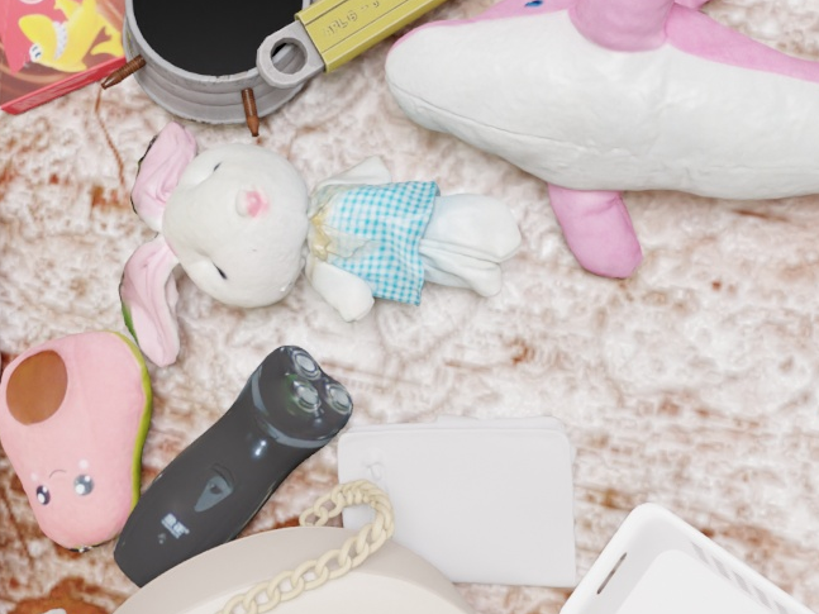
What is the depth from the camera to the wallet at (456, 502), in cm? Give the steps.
Opposite edges: (337, 480), (572, 480)
Actual size parallel to the image plane ≈ 11.6 cm
Size in pixels = 572 - 337 = 235 px
Focal length ≈ 1160 px
Distance from the camera = focal length · actual size / size in pixels = 1160 · 11.6 / 235 = 57.3 cm
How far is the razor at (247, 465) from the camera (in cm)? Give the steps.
Opposite edges: (325, 373), (126, 577)
Actual size parallel to the image plane ≈ 14.1 cm
Size in pixels = √((325 - 126)² + (577 - 373)²) = 285 px
Distance from the camera = focal length · actual size / size in pixels = 1160 · 14.1 / 285 = 57.4 cm
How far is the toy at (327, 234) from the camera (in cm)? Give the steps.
Opposite edges: (132, 186), (514, 254)
Actual size parallel to the image plane ≈ 18.5 cm
Size in pixels = √((514 - 132)² + (254 - 186)²) = 388 px
Distance from the camera = focal length · actual size / size in pixels = 1160 · 18.5 / 388 = 55.3 cm
